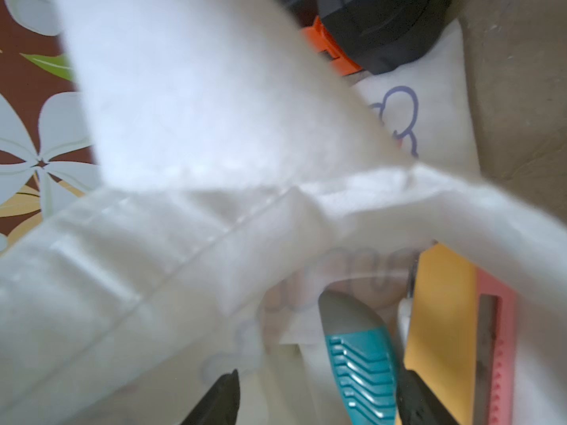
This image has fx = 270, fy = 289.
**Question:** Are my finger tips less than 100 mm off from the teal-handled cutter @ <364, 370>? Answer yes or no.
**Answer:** yes

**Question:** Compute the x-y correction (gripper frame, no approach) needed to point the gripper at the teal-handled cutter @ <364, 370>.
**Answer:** right 23 mm, then down 25 mm

